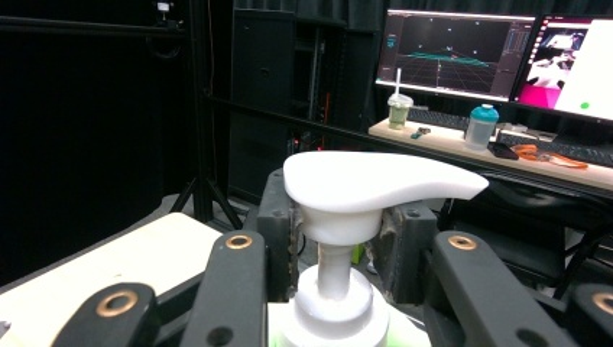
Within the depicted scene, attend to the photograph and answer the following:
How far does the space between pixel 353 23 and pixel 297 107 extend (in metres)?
0.65

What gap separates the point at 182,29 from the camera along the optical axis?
1413 millimetres

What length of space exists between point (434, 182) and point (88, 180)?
1.58 m

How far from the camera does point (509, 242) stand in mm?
1153

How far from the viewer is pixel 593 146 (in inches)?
47.65

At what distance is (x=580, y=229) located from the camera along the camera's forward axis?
0.93m

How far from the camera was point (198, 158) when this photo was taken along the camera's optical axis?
1653mm

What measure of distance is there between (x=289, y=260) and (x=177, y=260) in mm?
654

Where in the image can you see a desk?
[506,164]

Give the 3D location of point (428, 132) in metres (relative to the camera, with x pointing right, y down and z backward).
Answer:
(0.507, -0.169, -1.298)

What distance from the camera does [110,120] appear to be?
1.34m

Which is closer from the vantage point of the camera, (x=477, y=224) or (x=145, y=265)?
(x=145, y=265)

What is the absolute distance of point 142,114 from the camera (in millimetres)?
1472

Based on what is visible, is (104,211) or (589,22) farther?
(104,211)

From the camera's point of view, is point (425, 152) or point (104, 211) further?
point (104, 211)

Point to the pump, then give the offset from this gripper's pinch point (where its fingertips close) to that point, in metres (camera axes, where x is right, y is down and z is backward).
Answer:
(376,185), offset (0.009, -0.003, 0.032)

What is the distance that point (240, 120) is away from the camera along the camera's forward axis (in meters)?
1.80

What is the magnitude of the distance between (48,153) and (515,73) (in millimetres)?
1874

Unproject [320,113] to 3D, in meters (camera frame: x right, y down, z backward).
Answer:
(0.102, -0.426, -2.245)
